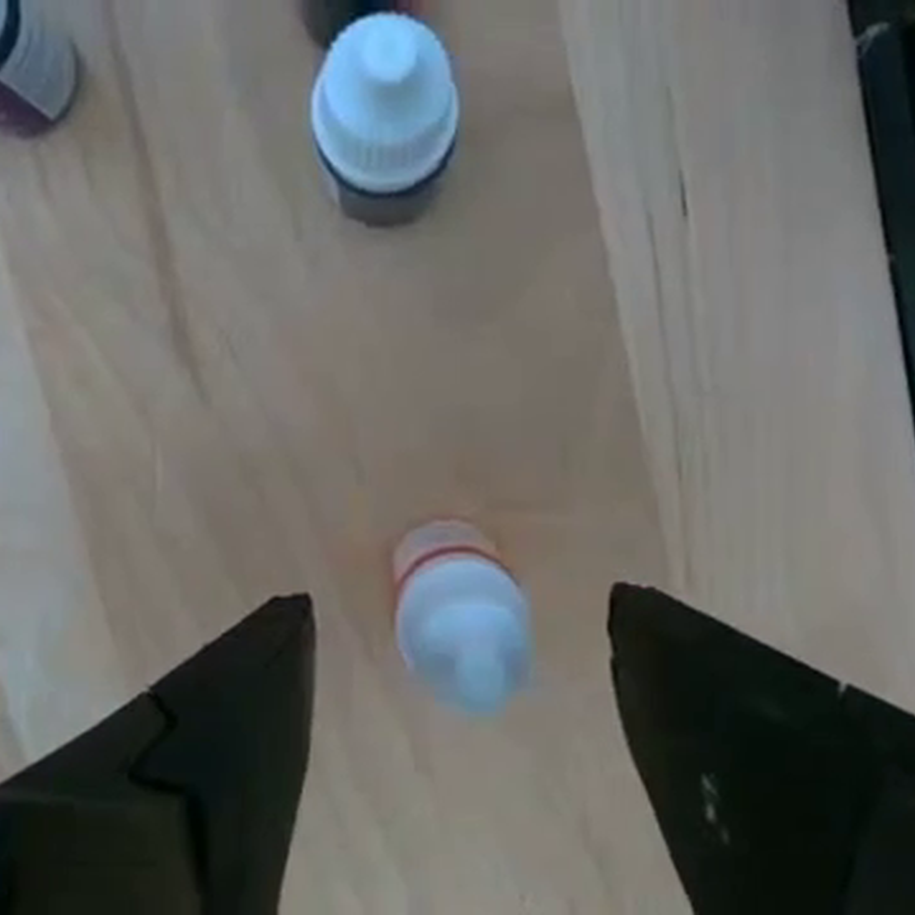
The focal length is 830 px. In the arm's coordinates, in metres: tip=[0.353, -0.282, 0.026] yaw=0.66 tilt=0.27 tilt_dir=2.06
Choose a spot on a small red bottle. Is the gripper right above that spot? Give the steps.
Small red bottle: pixel (456, 611)
Spot straight below the gripper: (455, 610)
Gap right in the picture: about -0.002 m
Gap up in the picture: about 0.003 m
Picture right, in the arm's axes = (cos(yaw), sin(yaw)) = (cos(0.66), sin(0.66)) = (0.790, 0.613)
Picture up, in the arm's axes = (-sin(yaw), cos(yaw)) = (-0.613, 0.790)
Move = gap right * picture right + gap up * picture up = -0.002 * (0.790, 0.613) + 0.003 * (-0.613, 0.790) = (-0.003, 0.001) m
Goal = tip + move = (0.353, -0.282) + (-0.003, 0.001) = (0.350, -0.281) m
Length of the move = sqrt((-0.003)^2 + 0.001^2) = 0.003 m
Lined up (within 0.02 m)? 0.003 < 0.02, so yes
